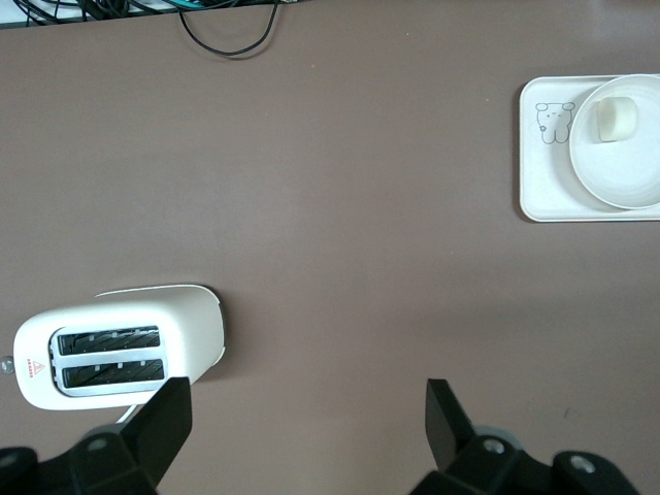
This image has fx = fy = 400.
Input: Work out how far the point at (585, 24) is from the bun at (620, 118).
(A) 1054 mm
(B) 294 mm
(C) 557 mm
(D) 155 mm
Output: (D)
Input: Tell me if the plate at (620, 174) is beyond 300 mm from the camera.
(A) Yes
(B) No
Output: (A)
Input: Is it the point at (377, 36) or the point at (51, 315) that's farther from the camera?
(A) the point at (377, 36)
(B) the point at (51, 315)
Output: (A)
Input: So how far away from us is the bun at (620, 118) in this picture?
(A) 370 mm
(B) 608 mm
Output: (B)
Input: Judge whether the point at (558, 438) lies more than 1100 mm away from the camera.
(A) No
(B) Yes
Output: (A)
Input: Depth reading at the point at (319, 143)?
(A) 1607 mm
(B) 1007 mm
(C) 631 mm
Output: (C)
